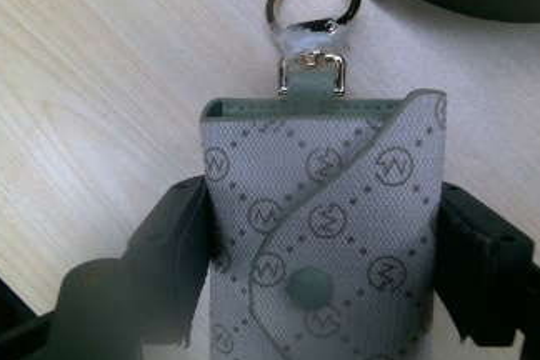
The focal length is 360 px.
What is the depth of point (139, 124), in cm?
12.9
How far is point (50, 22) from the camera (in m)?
0.127
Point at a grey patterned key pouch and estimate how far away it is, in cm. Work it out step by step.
Location: (322, 162)
Endpoints: (215, 216), (434, 216)
Apparent size = 434 − 215 = 219 px
Real size ≈ 4.6 cm
Depth = focal length × real size / apparent size = 360 × 4.6 / 219 = 7.6 cm
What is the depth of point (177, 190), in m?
0.087
